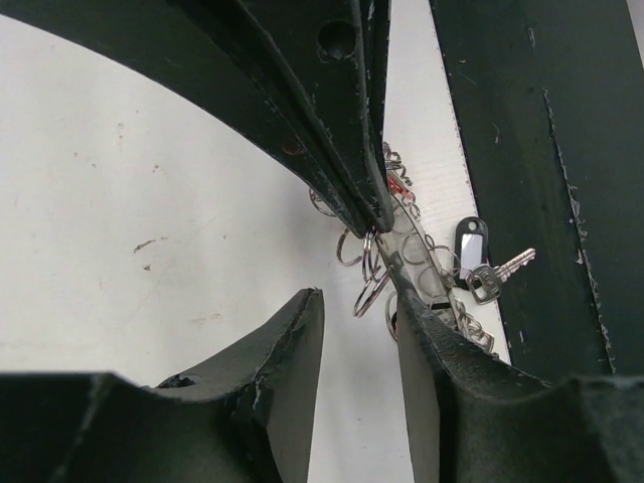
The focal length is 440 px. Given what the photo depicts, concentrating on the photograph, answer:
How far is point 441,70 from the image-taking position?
296mm

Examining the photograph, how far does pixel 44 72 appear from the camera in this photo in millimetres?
340

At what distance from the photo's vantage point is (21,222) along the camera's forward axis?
0.335 metres

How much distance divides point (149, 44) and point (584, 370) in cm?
30.0

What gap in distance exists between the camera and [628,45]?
27.6cm

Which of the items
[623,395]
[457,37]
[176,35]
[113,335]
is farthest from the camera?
[113,335]

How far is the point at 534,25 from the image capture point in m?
0.288

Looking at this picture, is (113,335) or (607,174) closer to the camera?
(607,174)

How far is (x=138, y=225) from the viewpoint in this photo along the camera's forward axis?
1.058ft

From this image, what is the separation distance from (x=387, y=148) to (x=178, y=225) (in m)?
0.156

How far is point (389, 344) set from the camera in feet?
0.945

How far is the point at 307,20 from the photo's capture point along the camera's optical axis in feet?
0.261

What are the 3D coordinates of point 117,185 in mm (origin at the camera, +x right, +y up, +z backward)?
(-146, 40, -327)

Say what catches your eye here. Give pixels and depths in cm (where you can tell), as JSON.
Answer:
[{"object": "keyring", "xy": [412, 252]}, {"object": "black tag", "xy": [473, 252], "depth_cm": 28.2}]

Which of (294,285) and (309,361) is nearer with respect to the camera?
(309,361)

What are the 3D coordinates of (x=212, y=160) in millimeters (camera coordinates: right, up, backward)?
(-76, 57, -317)

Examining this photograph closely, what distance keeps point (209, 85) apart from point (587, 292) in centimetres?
27.4

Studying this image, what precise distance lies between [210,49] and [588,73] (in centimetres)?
29.1
